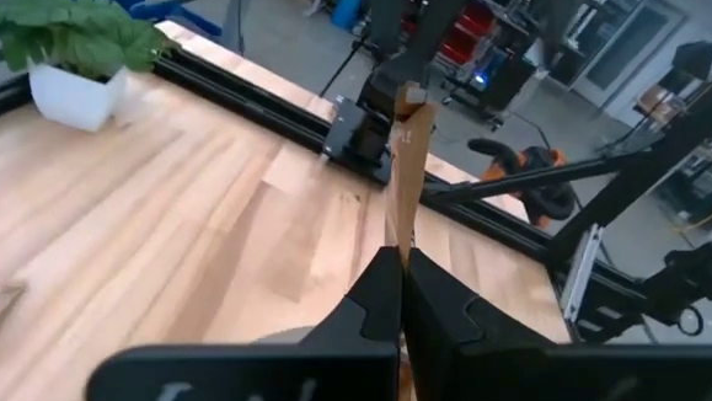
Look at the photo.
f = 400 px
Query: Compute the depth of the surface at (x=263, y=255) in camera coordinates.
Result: Looks like 41.6 centimetres.
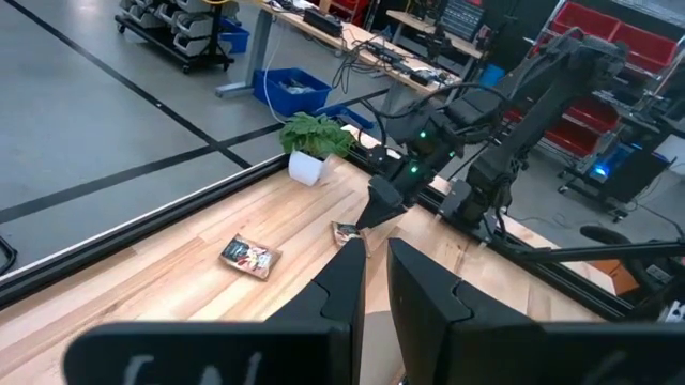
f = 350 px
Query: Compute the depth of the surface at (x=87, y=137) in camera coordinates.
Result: Looks like 188.5 centimetres.
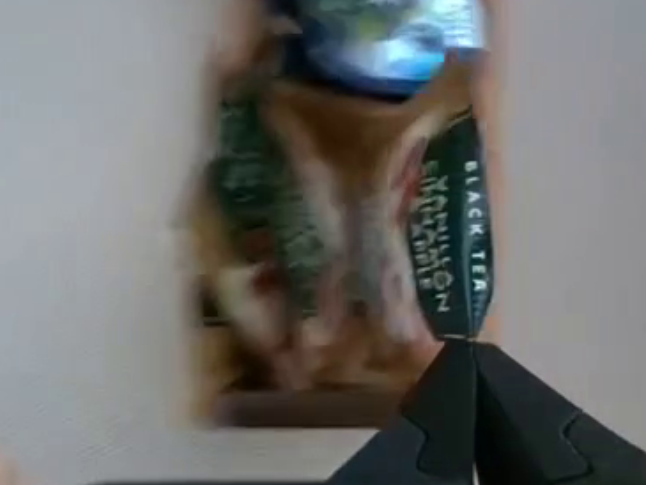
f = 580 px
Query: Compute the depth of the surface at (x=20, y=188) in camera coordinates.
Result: Looks like 18.1 centimetres.
